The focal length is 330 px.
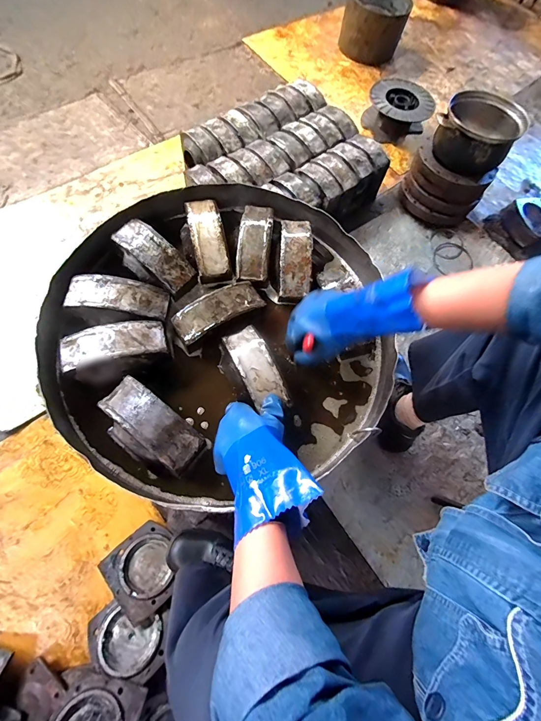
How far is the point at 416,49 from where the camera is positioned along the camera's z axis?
57.30 inches

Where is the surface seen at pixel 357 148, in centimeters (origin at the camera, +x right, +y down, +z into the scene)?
(26.6, -64.6, 99.6)

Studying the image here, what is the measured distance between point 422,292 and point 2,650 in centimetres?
114.8

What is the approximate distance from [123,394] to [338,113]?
3.615 ft

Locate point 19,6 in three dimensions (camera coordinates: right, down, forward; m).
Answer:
(-1.128, -1.594, 1.471)

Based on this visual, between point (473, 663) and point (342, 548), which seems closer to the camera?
point (473, 663)

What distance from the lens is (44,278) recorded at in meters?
1.040

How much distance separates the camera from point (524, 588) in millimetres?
231

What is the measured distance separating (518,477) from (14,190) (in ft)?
5.042

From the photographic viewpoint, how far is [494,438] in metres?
0.524

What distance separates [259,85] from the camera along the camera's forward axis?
1.350 m

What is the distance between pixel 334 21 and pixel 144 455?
2007mm

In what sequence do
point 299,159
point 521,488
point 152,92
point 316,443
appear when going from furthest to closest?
point 152,92, point 299,159, point 316,443, point 521,488

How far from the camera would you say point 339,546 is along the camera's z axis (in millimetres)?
800

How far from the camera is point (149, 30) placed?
1.456 m

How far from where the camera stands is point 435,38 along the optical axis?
1.481 meters

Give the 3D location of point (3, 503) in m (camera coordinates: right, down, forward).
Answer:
(-0.669, 0.357, 0.817)

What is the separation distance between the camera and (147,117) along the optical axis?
126.4 cm

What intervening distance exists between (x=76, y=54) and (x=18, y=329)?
4.136 feet

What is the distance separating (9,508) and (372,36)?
6.758ft

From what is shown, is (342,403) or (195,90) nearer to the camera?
(342,403)

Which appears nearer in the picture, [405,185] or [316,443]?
[316,443]

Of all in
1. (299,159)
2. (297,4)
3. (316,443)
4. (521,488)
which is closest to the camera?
(521,488)
